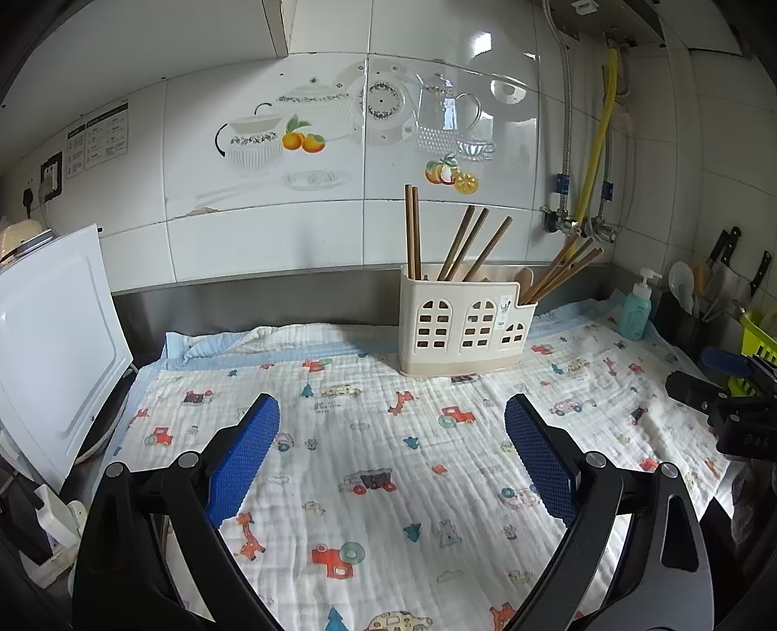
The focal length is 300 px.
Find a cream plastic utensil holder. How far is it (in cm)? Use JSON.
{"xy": [457, 327], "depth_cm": 38.2}
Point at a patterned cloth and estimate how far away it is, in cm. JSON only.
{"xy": [392, 505], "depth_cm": 23.6}
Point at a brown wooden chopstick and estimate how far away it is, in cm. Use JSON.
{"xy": [446, 268], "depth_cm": 33.9}
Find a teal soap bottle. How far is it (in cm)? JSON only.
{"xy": [635, 312], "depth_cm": 49.0}
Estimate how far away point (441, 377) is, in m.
0.410
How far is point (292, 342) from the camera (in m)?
0.449
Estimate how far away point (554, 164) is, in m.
0.490
